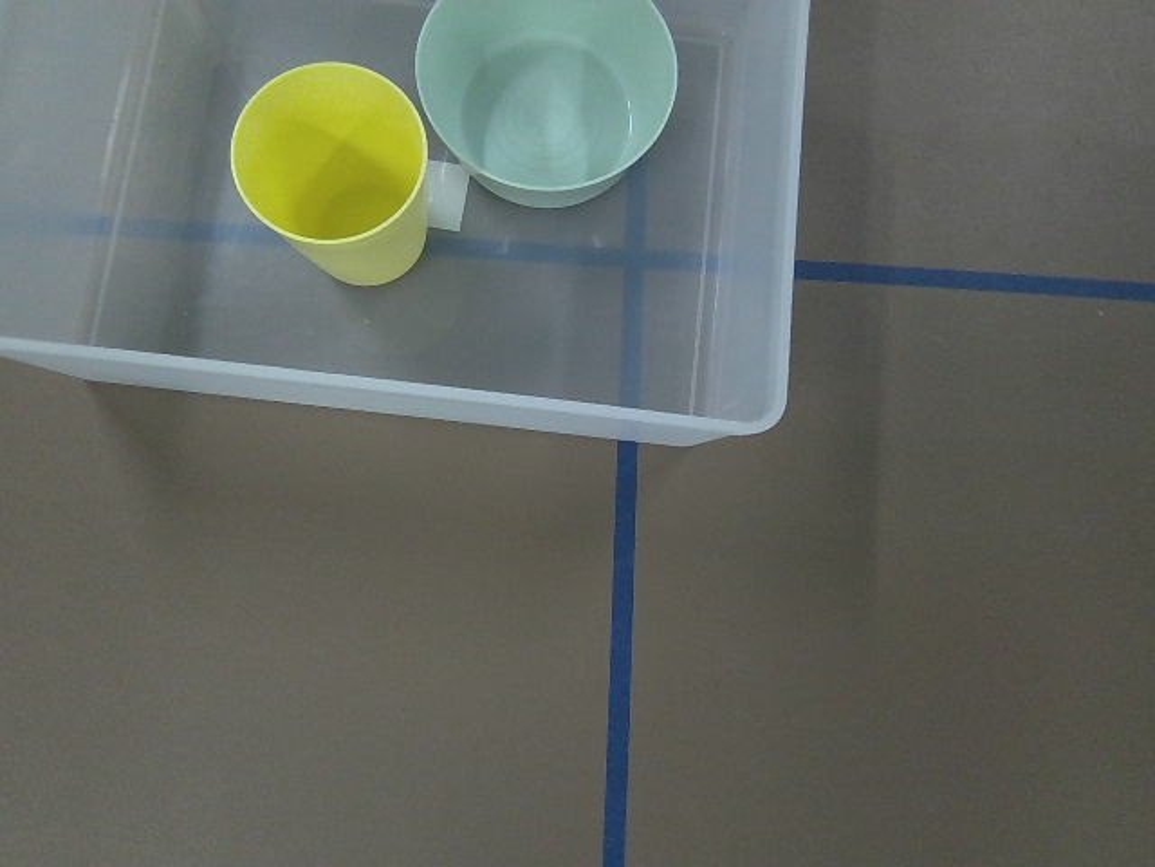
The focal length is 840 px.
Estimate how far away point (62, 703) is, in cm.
36.9
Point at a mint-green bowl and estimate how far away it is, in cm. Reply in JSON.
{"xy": [547, 94], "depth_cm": 42.3}
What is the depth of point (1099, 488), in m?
0.410
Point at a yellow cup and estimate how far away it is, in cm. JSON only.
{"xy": [331, 149], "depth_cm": 38.1}
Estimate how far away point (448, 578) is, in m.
0.386
